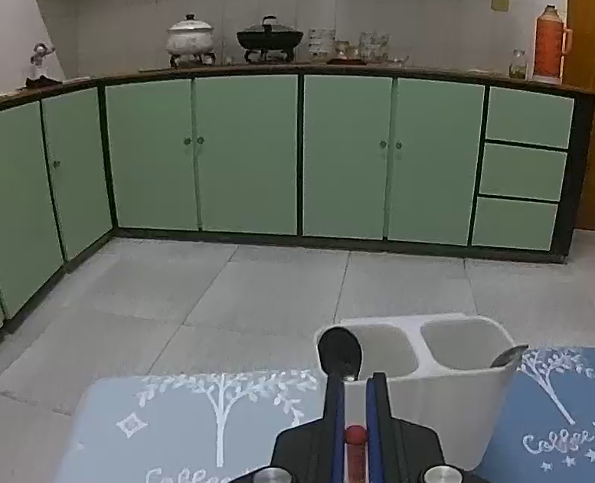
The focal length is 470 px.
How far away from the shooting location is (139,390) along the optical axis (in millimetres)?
458

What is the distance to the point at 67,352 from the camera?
4.476ft

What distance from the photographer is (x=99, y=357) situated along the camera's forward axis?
135.0cm

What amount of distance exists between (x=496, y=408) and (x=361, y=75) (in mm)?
1627

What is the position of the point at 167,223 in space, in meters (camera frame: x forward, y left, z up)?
(2.173, 0.619, 0.086)

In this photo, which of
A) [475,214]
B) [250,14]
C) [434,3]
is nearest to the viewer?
[475,214]

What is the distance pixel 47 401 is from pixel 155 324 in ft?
1.56

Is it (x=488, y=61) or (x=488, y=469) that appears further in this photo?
(x=488, y=61)

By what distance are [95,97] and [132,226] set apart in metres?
0.65

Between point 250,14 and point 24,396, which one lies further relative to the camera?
point 250,14

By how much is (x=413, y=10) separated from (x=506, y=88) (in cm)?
74.2

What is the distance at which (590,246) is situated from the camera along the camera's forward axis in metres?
2.07

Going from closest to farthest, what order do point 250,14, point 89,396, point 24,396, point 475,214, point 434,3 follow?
point 89,396 → point 24,396 → point 475,214 → point 434,3 → point 250,14

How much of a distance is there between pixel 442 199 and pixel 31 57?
2111 mm

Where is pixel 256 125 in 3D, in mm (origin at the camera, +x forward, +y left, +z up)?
(1909, 177, 479)

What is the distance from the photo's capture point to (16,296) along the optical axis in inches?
58.55

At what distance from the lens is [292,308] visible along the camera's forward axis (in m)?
1.61

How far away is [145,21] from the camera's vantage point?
2338 mm

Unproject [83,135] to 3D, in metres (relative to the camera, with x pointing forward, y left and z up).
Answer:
(1.889, 0.955, 0.472)

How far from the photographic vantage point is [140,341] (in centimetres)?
142.9

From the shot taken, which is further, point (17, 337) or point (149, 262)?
point (149, 262)

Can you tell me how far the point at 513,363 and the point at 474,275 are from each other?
161.2 centimetres

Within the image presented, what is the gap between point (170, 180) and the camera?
6.834 ft
